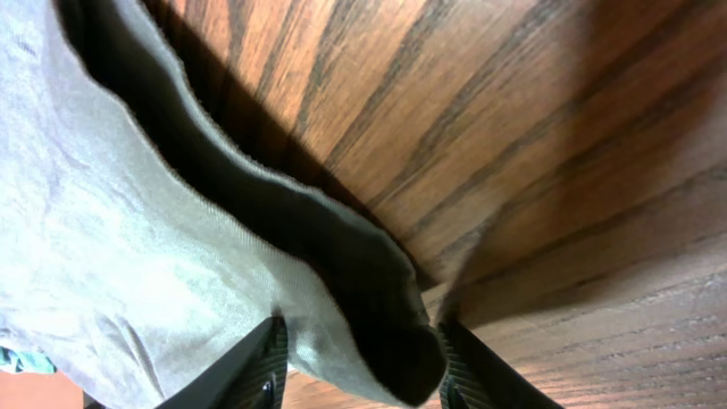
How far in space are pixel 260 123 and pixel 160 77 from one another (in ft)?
0.069

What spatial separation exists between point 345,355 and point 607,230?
0.201 feet

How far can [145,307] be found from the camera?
0.511 feet

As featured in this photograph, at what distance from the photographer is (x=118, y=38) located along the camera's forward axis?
6.8cm

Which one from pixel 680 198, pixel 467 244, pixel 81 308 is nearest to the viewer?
pixel 680 198

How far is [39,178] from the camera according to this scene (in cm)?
12.2

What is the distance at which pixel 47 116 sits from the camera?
0.308ft

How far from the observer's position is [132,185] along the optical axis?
0.306 ft

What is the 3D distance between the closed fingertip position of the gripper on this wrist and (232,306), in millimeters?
45

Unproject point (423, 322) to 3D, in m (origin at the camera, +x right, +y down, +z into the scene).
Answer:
(0.015, 0.029, 0.090)

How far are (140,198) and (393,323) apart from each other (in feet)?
0.240

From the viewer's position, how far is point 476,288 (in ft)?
0.272

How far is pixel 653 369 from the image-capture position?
0.079m

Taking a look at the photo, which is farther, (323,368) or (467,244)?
(323,368)

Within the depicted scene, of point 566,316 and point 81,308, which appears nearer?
point 566,316

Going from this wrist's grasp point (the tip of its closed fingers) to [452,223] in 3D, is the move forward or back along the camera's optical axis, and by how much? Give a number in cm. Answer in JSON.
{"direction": "back", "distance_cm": 2.2}

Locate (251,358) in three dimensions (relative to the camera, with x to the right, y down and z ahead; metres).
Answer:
(-0.021, 0.030, 0.070)

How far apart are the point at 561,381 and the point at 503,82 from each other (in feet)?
0.273

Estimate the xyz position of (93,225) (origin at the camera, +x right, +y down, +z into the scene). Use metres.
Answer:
(-0.092, 0.008, 0.126)

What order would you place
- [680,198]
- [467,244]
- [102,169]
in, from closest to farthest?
[680,198] → [467,244] → [102,169]

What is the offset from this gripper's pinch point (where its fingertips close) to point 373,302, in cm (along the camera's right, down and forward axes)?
(0.3, -1.0, -0.4)

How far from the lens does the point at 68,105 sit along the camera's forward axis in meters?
0.083

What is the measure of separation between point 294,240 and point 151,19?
5.1 cm

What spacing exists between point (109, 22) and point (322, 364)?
0.089 m

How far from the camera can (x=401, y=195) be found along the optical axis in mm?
72

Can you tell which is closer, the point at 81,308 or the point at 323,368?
the point at 323,368

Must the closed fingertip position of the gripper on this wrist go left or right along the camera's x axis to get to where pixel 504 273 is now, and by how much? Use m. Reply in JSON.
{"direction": "right", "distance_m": 0.030}
